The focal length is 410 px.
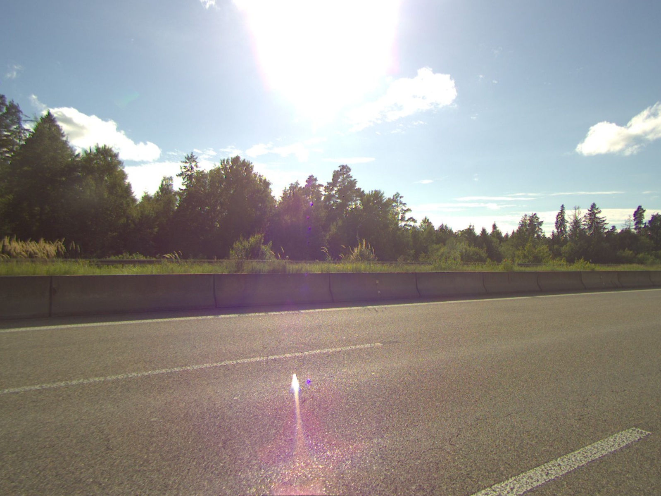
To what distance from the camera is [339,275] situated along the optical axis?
12.3m

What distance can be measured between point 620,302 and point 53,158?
56779 mm

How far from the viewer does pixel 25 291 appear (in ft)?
26.2

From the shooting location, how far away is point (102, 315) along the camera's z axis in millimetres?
8081

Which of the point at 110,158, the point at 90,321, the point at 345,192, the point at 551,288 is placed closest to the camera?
the point at 90,321

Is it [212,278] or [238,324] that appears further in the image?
[212,278]

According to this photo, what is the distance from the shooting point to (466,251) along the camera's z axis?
5098cm

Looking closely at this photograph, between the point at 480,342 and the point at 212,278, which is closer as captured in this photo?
the point at 480,342

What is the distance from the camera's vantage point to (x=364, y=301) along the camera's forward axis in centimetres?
1154

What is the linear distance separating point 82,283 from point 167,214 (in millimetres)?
49401

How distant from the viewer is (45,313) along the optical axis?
7.95m

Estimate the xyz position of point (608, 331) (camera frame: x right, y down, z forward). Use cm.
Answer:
(544, 157, 829)

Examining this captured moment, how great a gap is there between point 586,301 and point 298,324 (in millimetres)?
10164

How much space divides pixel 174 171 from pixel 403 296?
73.5 metres

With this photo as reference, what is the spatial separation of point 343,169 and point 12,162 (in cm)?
5245

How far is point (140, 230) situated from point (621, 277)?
161 ft

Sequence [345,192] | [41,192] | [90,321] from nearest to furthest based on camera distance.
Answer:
1. [90,321]
2. [41,192]
3. [345,192]

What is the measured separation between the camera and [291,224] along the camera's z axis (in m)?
59.0

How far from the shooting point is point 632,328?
860 centimetres

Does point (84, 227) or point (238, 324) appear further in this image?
point (84, 227)

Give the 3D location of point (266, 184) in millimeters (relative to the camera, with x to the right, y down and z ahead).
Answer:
(-10566, -10021, 66309)

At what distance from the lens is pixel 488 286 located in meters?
16.0

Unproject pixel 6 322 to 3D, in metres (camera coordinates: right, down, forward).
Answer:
(-5.89, 1.30, 7.07)
